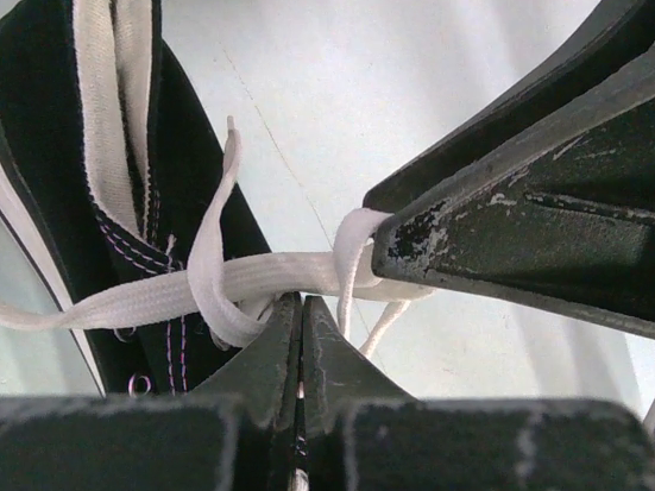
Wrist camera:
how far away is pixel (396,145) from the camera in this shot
26.3 centimeters
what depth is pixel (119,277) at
12.3 centimeters
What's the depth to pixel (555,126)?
10.1 centimeters
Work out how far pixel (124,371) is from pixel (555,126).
11.7 centimeters
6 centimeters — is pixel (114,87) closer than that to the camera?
no
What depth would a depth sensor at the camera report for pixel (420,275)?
11.2 centimeters
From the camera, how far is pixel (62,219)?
12.6 centimeters
